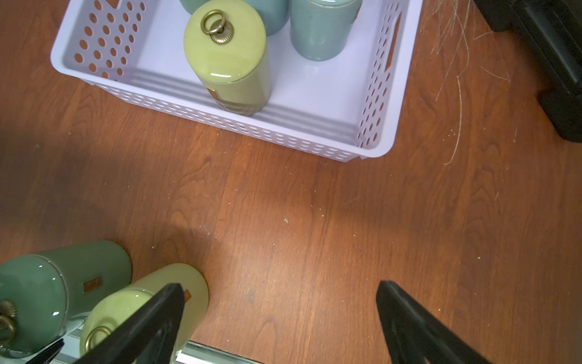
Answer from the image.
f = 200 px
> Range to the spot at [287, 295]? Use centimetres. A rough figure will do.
25 cm
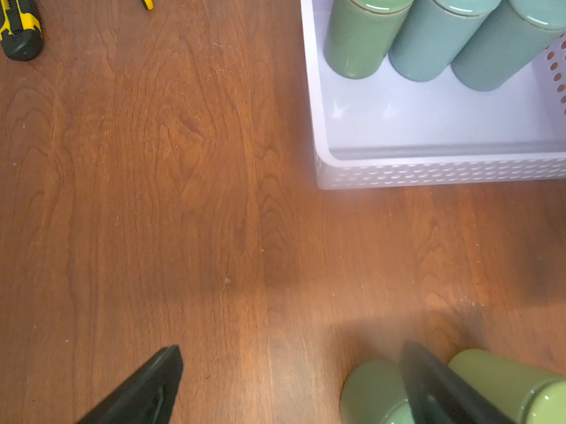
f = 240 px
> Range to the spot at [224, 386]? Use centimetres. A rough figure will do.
23 cm
